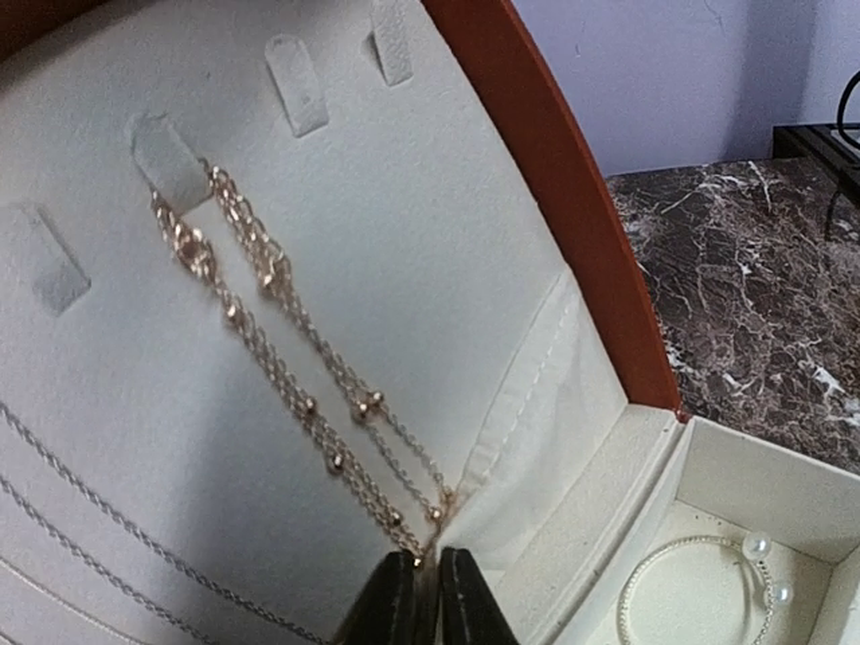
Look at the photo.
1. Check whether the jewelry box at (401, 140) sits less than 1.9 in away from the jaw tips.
no
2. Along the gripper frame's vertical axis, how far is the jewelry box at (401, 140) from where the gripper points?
up 3.3 in
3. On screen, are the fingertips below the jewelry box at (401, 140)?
yes
